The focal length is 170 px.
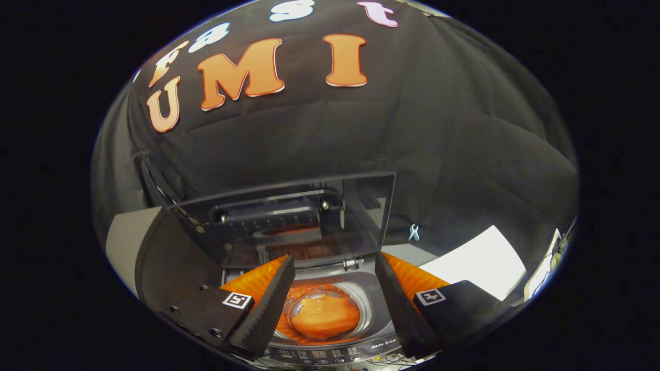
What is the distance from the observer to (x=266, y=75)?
0.460m

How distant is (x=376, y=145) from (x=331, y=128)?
0.737 feet

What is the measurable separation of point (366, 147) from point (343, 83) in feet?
1.125

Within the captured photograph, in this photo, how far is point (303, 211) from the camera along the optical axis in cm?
24.4

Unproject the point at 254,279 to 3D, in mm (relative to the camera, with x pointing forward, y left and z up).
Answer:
(97, 58, -72)

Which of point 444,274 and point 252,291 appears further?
point 444,274

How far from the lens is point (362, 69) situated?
1.614ft

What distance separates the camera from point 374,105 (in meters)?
0.607

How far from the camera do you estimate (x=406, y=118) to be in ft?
2.126

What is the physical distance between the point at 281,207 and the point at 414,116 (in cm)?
74.0

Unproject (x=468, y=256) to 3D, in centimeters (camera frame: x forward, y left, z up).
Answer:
(39.1, -45.1, -24.6)

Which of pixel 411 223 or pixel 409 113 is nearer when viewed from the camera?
pixel 409 113

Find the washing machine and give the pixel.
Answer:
[330, 355]

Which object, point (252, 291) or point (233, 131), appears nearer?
point (252, 291)

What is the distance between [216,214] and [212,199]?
0.033m

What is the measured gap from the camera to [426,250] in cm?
106.5

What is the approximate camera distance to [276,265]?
0.126m

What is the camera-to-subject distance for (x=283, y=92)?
529 millimetres
